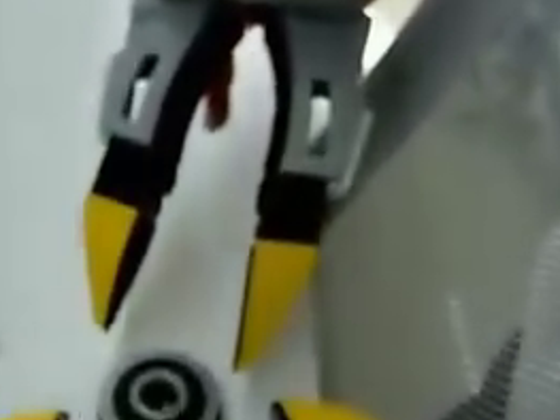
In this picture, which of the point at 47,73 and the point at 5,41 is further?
the point at 5,41

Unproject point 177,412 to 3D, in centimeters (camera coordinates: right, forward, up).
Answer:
(-3.0, 13.5, -6.6)

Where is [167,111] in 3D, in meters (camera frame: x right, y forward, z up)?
(-0.039, 0.152, 0.034)

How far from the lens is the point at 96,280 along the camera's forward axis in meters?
0.148

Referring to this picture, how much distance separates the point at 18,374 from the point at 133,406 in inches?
2.13

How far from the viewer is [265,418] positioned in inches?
6.34

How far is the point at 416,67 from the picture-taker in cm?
23.0

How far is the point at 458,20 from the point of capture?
0.688ft

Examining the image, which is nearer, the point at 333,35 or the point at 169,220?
the point at 333,35

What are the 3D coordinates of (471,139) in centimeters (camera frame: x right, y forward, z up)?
(9.6, 20.7, 3.3)

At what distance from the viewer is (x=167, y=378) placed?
142 mm

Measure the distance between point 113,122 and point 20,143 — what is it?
5.16 inches

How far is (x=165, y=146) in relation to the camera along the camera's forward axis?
0.156 meters

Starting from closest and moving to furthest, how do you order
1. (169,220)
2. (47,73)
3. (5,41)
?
1. (169,220)
2. (47,73)
3. (5,41)

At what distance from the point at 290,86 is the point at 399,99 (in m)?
0.113

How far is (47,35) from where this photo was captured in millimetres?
343

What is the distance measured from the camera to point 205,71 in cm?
16.4

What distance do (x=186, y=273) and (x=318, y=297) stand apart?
0.062m

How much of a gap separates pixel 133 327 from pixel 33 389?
4.9 cm

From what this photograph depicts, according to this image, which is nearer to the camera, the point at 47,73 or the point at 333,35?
the point at 333,35

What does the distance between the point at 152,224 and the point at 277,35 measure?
8.3 centimetres

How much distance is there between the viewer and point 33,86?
0.283 metres

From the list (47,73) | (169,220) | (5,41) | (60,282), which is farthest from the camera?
(5,41)
